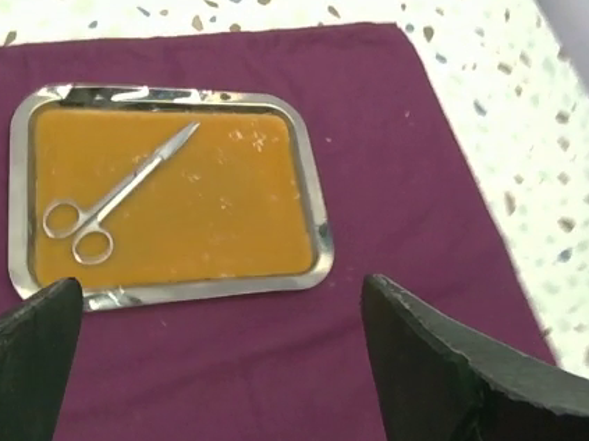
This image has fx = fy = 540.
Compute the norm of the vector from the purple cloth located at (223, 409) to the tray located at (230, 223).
~14.7 centimeters
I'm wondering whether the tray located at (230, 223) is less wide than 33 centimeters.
Yep
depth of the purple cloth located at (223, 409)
~39.9 centimeters
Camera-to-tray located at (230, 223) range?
~45.9 centimeters
